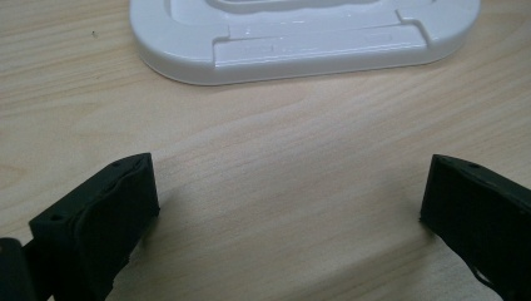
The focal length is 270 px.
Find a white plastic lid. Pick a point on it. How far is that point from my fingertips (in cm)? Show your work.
Where the fingertips would meet: at (290, 166), depth ≈ 11.2 cm
White plastic lid: at (213, 42), depth ≈ 11.6 cm
Forward = object depth - fingertip depth = 11.6 - 11.2 = 0.4 cm
Right of the fingertips ≈ -3.2 cm
Down from the fingertips ≈ -5.3 cm
Total distance = √(forward² + right² + down²) = √(0.4² + (-3.2)² + (-5.3)²) = 6.2 cm
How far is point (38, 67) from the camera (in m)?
0.127
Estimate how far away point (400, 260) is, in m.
0.089
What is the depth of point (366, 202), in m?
0.098
